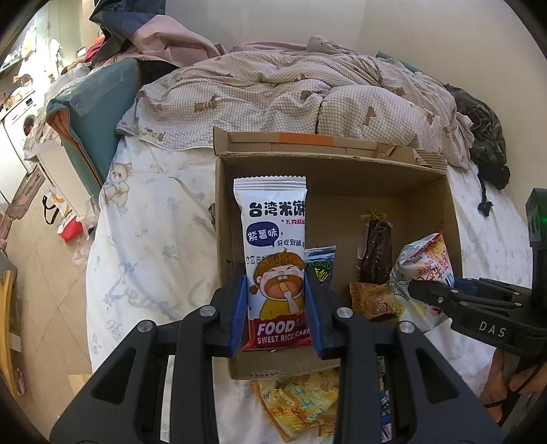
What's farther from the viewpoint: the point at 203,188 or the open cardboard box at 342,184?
I think the point at 203,188.

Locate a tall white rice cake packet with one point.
273,218

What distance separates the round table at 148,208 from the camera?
I don't see any round table in this image.

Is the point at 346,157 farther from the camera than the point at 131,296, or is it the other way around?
It would be the point at 131,296.

